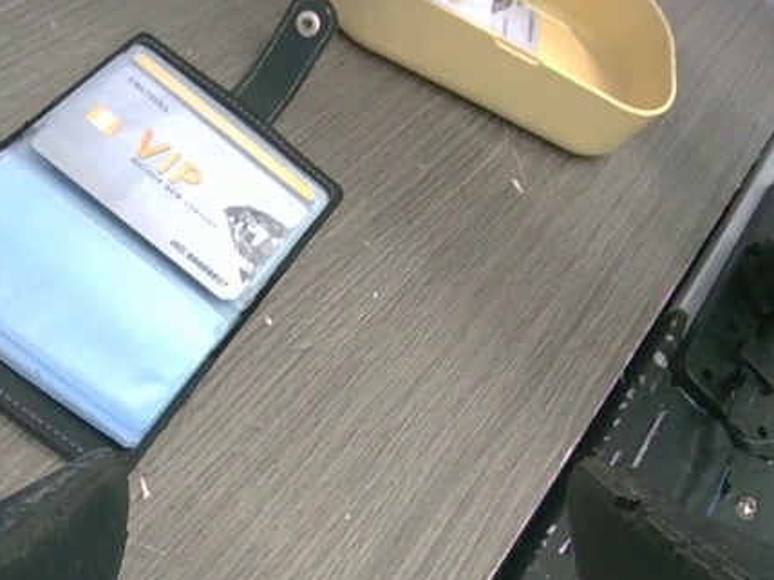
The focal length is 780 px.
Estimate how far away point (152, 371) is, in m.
0.255
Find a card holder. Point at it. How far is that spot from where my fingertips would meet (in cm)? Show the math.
Where the fingertips would meet: at (344, 471), depth: about 14.9 cm
Card holder: at (78, 326), depth: about 24.9 cm
Forward = object depth - fingertip depth = 24.9 - 14.9 = 10.0 cm
Right of the fingertips: about -8.6 cm
Down from the fingertips: about -3.4 cm
Straight-line distance = sqrt(forward^2 + right^2 + down^2) = sqrt(10.0^2 + (-8.6)^2 + (-3.4)^2) = 13.6 cm
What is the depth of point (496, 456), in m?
0.315
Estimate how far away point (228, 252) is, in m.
0.281
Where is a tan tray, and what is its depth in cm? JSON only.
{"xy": [585, 93], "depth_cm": 36.3}
